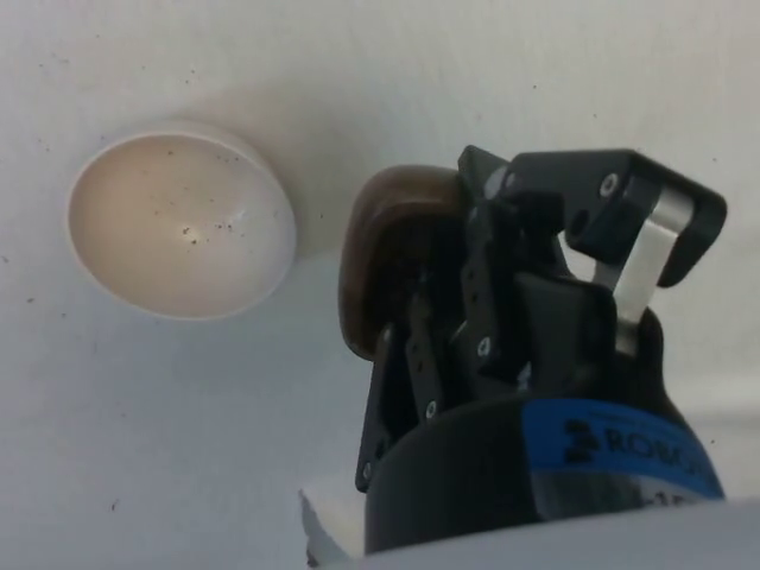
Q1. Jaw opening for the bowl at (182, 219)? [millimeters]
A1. roughly 118 millimeters

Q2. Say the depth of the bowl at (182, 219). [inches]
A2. roughly 17.3 inches

